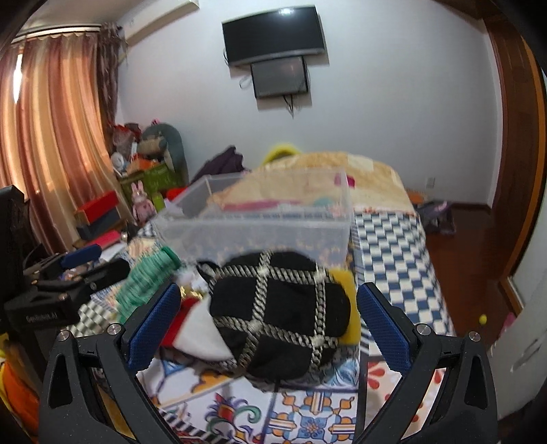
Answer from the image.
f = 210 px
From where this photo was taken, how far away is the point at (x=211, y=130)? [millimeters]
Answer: 1624 millimeters
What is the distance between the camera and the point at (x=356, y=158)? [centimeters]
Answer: 82.0 centimeters
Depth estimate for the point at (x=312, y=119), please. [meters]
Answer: 1.411 meters
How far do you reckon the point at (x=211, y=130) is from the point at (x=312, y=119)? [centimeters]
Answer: 83.7 centimeters
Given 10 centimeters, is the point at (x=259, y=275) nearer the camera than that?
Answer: No
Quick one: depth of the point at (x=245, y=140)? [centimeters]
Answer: 161.8 centimeters
